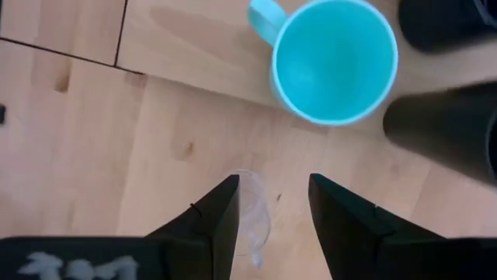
Query: If the bright blue mug at (335, 59) tows the tall black cup at (439, 124) behind it, which way is the pair heading in the image, left or right?
Result: left
Query: The tall black cup at (439, 124) would vanish from the frame earliest under a pan in which direction, right or left?
Result: left
